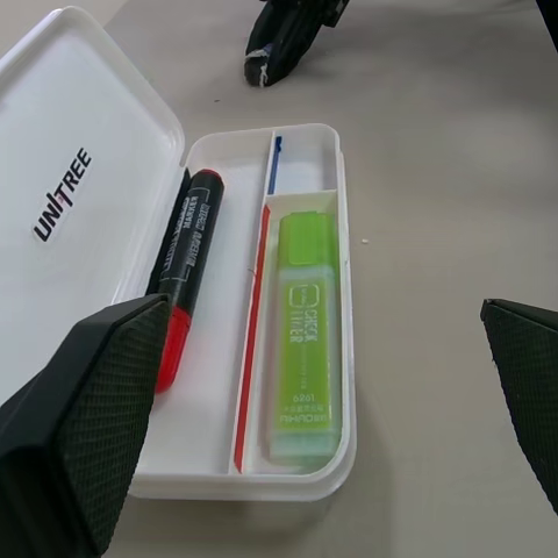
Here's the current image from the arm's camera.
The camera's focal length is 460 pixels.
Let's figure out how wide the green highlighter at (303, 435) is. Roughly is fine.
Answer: Around 2 centimetres.
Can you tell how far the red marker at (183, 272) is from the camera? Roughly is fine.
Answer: Around 19 centimetres.
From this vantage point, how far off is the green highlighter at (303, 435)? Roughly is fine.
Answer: Around 15 centimetres.
